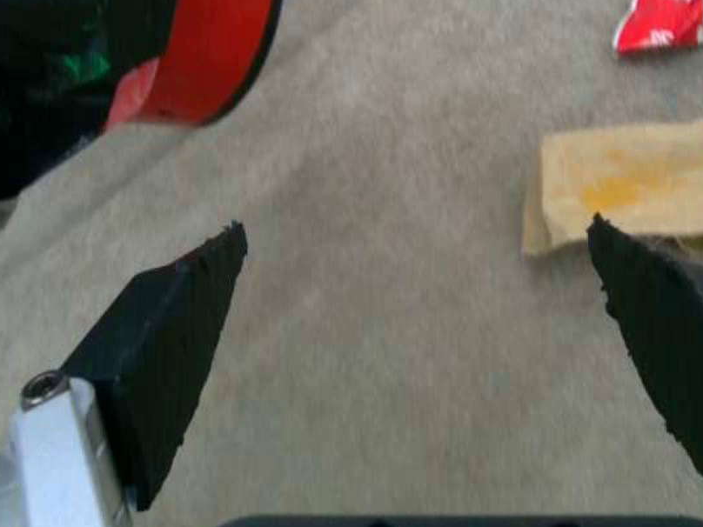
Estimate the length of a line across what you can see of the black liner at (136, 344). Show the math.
Physical span ≈ 2.6 cm
Edge pixels: (94, 326), (207, 375)
Span in the image = √((207 − 94)² + (375 − 326)²) = 123 px
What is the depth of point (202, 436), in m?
0.401
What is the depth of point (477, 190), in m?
0.472
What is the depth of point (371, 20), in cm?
62.9
